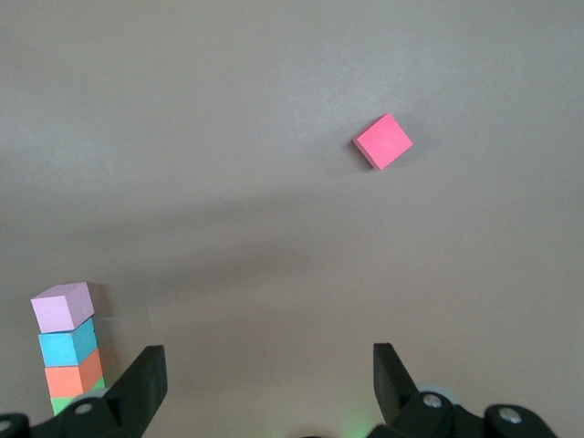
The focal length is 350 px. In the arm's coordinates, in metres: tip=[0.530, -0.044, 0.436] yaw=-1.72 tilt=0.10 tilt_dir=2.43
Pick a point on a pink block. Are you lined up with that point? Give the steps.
Pink block: at (381, 141)
Going straight down, the gripper lands at: (298, 204)
Gap right in the image: about 0.125 m
Gap up in the image: about 0.100 m
Image right, in the arm's axes = (cos(yaw), sin(yaw)) = (cos(-1.72), sin(-1.72)) = (-0.149, -0.989)
Image up, in the arm's axes = (-sin(yaw), cos(yaw)) = (0.989, -0.149)
Move = gap right * image right + gap up * image up = 0.125 * (-0.149, -0.989) + 0.100 * (0.989, -0.149) = (0.080, -0.139) m
Target = tip + move = (0.530, -0.044) + (0.080, -0.139) = (0.610, -0.183) m
Length of the move = sqrt(0.080^2 + (-0.139)^2) = 0.160 m
Lined up (within 0.02 m)? 0.160 >= 0.02, so no
